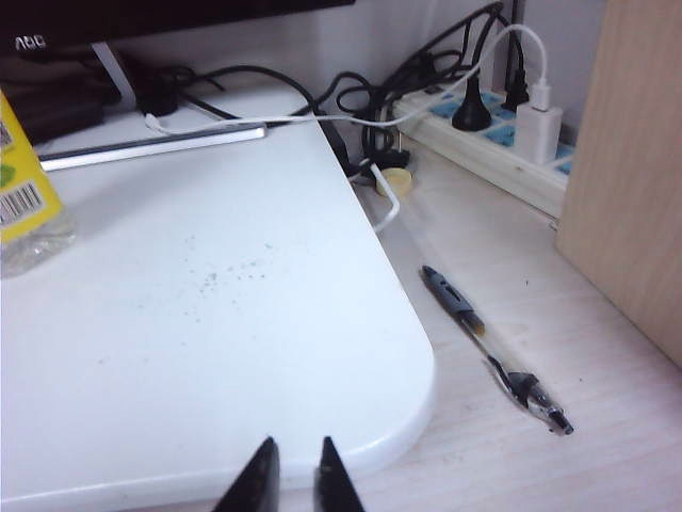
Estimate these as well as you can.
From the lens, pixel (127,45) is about 49.7 cm away.
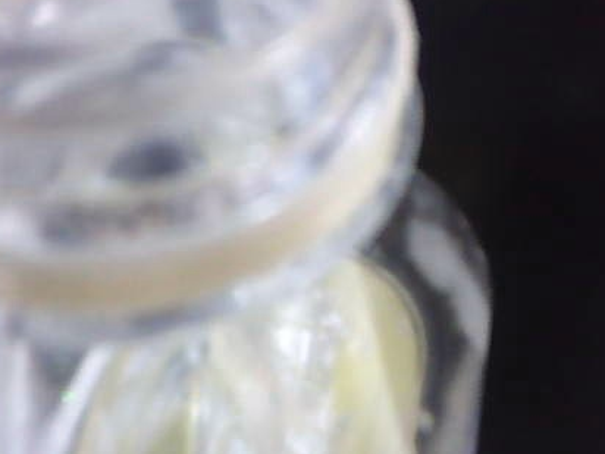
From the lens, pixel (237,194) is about 22.4 cm away.
